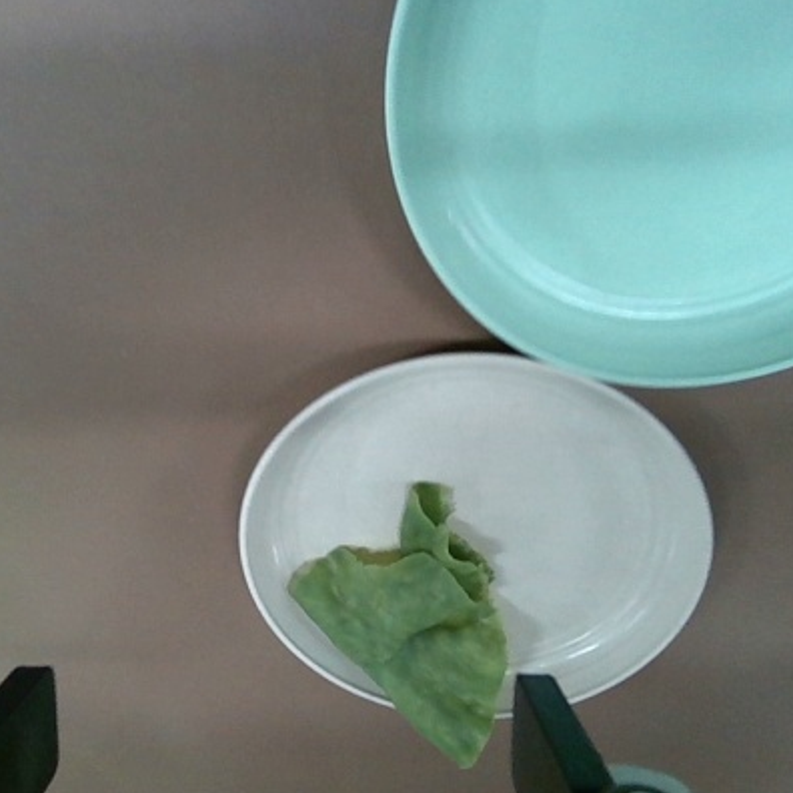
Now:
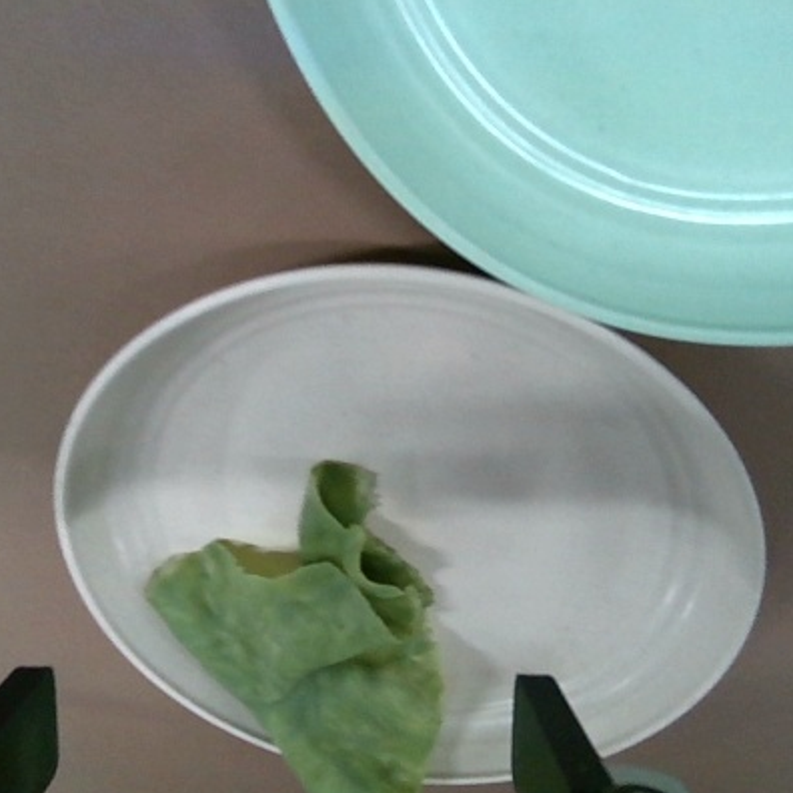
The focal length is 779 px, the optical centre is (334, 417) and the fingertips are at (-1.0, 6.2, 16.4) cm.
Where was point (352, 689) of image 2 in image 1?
[441, 646]
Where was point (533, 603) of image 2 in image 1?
[563, 574]
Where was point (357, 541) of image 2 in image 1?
[444, 534]
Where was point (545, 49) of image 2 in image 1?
[552, 228]
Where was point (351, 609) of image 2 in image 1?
[441, 584]
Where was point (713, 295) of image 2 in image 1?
[661, 359]
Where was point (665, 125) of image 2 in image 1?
[623, 265]
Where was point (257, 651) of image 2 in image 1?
[372, 625]
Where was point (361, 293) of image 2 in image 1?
[443, 371]
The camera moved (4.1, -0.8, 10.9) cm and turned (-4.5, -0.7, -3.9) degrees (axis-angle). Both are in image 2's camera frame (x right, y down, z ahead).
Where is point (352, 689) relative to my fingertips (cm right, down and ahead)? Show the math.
Same point in image 1: (441, 646)
Lens distortion: small
With the camera's turn undone = (441, 646) rotated by (4.5, 0.7, 3.9) degrees = (435, 588)
Shift in y = 588 - 689 = -101 px
Pixels from centre = 588 - 417 = 171 px
Depth = (focal length * move down - pixels from centre * move ahead) / shift = (779 * (-0.8) - 171 * 10.9) / (-101) = (-623.2 - 1863.9) / (-101) = -2487.1 / (-101) = 24.6 cm
Right of the camera = (x - centre x) * depth / focal length = (352 - 334) * 24.6 / 779 = 0.6 cm
Down from the camera = (y - centre y) * depth / focal length = (689 - 417) * 24.6 / 779 = 8.6 cm
From the fingertips = (right, down, depth) - fingertips = (0.6, 8.6, 24.6) - (-1.0, 6.2, 16.4) = (1.6, 2.4, 8.2) cm
Would closing now pinch that exact spot? no
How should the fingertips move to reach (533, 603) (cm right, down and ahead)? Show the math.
Same point in image 1: (563, 574)
Lens distortion: small
With the camera's turn undone = (563, 574) rotated by (4.5, 0.7, 3.9) degrees = (561, 527)
Shift in y = 527 - 603 = -76 px
Pixels from centre = 527 - 417 = 110 px
Depth = (focal length * move down - pixels from centre * move ahead) / shift = (779 * (-0.8) - 110 * 10.9) / (-76) = (-623.2 - 1199) / (-76) = -1822.2 / (-76) = 24.0 cm
Right of the camera = (x - centre x) * depth / focal length = (533 - 334) * 24.0 / 779 = 6.1 cm
Down from the camera = (y - centre y) * depth / focal length = (603 - 417) * 24.0 / 779 = 5.7 cm
From the fingertips = (right, down, depth) - fingertips = (6.1, 5.7, 24.0) - (-1.0, 6.2, 16.4) = (7.1, -0.5, 7.6) cm
Would closing now pinch that exact spot? no
